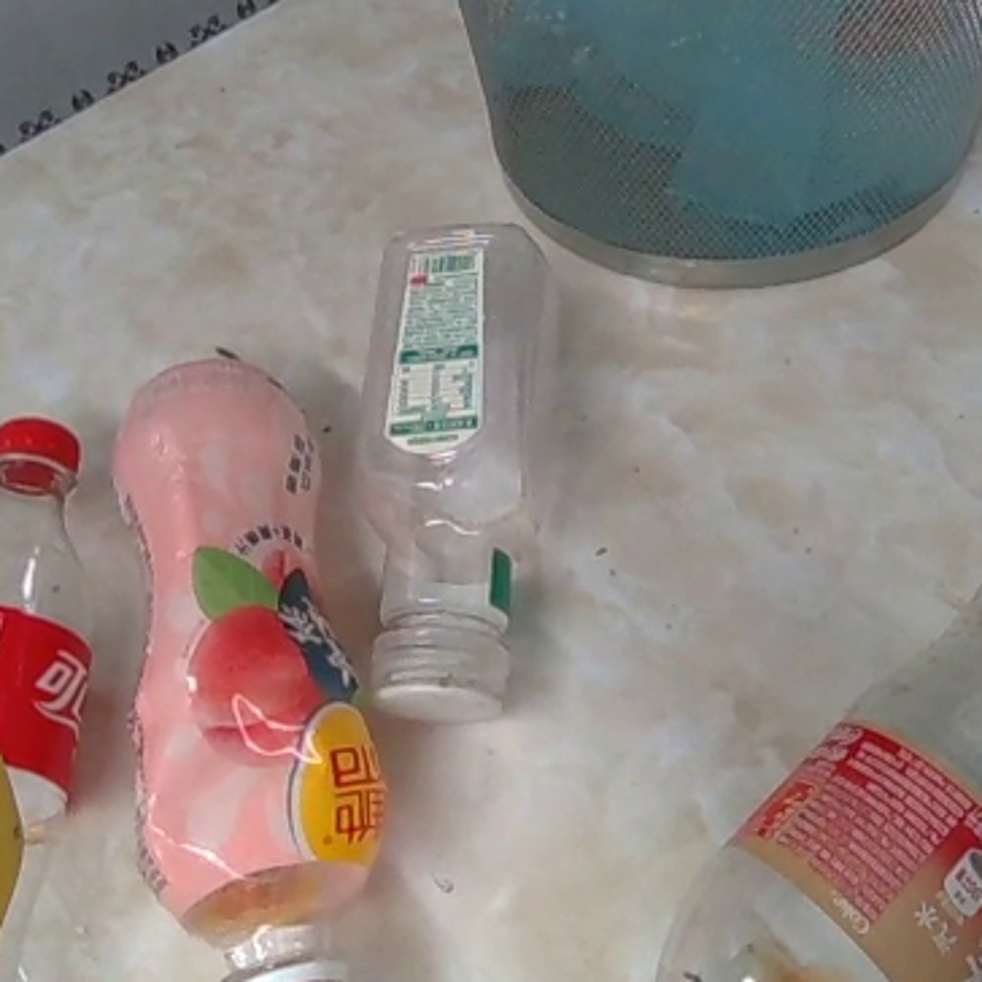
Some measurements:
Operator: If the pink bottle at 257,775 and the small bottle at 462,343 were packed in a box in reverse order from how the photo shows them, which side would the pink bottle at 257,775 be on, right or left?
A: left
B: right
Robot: B
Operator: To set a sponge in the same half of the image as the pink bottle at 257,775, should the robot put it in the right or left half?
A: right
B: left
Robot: B
